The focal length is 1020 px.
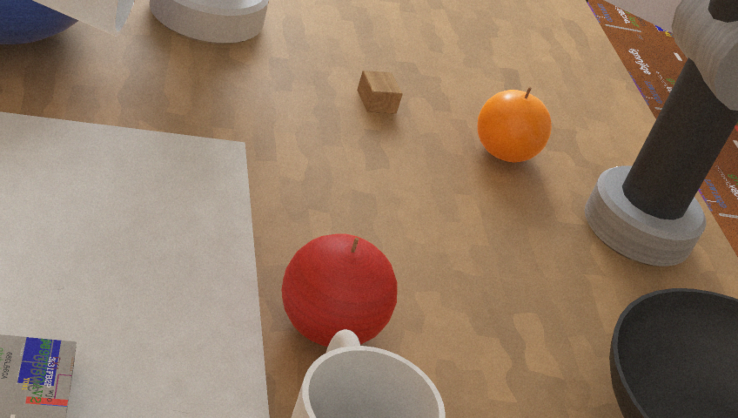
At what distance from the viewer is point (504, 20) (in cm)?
107.3

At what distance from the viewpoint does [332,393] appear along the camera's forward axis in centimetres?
52.6

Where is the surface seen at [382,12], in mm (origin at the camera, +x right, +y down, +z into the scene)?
(13, -196, 1014)

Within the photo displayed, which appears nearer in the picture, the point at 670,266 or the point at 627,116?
the point at 670,266

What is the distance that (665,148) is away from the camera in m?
0.757

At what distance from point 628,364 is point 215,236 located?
0.942ft

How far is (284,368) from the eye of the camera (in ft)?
2.013

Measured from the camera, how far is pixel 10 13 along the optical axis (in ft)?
2.417

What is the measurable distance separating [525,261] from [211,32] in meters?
0.336

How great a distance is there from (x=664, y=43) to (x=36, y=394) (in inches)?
93.79

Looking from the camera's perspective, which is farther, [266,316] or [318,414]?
[266,316]

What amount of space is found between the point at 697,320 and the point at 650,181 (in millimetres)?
123

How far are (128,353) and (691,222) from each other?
447 mm

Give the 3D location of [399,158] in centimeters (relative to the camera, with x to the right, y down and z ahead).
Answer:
(2.4, -4.1, 82.1)

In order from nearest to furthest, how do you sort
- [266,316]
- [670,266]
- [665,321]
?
1. [266,316]
2. [665,321]
3. [670,266]

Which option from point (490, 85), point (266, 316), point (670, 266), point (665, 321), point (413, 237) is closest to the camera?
point (266, 316)

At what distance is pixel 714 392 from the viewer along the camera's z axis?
0.691 metres

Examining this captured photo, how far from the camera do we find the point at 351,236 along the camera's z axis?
628 millimetres

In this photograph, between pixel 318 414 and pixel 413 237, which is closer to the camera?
pixel 318 414

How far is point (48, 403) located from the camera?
0.522 m

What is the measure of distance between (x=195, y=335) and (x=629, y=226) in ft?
1.152

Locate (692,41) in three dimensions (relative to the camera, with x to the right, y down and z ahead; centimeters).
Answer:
(22.8, -11.8, 71.9)

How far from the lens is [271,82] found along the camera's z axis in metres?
0.860
